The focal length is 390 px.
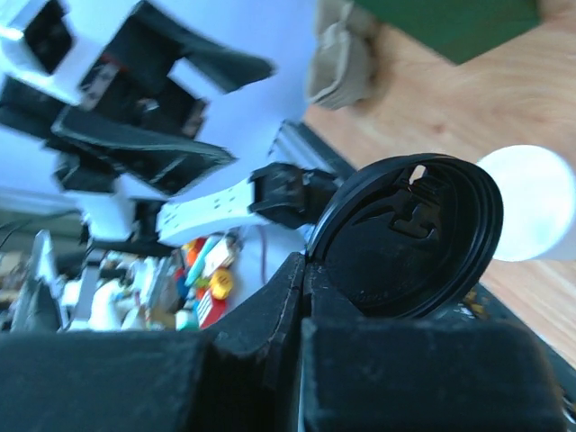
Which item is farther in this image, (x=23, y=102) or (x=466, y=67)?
(x=466, y=67)

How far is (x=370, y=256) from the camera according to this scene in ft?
0.534

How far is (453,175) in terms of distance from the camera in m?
0.152

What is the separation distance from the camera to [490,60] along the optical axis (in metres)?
0.432

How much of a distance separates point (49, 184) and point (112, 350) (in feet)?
2.601

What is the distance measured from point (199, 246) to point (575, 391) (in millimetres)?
907

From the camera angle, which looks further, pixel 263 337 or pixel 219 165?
pixel 219 165

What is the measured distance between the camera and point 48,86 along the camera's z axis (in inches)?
12.08

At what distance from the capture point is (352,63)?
562mm

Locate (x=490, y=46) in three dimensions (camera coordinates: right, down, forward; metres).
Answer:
(0.237, -0.198, 0.427)

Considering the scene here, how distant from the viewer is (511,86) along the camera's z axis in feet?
1.322

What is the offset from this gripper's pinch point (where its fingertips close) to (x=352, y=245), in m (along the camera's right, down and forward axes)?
(0.019, -0.005, 0.007)

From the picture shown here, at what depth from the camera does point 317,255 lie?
13.9 centimetres

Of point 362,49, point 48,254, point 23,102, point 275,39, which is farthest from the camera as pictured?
point 275,39

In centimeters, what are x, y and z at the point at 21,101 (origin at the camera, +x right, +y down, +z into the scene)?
(-22.1, -9.6, 33.9)

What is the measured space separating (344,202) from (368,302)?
5.6 centimetres

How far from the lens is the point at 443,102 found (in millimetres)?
483

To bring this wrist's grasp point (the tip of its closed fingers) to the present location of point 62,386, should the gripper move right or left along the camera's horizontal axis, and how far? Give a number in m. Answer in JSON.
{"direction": "left", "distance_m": 0.026}

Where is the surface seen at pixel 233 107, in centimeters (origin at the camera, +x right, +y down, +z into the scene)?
(-11.1, -22.5, 81.2)

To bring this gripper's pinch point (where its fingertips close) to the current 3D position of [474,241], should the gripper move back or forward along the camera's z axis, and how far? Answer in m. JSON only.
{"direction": "forward", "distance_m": 0.019}

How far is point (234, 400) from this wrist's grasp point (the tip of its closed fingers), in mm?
98

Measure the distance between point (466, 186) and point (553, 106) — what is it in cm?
29.7

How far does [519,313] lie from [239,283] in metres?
0.656

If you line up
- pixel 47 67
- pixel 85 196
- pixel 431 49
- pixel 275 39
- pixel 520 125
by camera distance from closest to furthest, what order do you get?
pixel 47 67 < pixel 520 125 < pixel 431 49 < pixel 85 196 < pixel 275 39

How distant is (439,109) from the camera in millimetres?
487

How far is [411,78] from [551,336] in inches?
14.88

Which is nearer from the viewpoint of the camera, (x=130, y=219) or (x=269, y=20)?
(x=130, y=219)
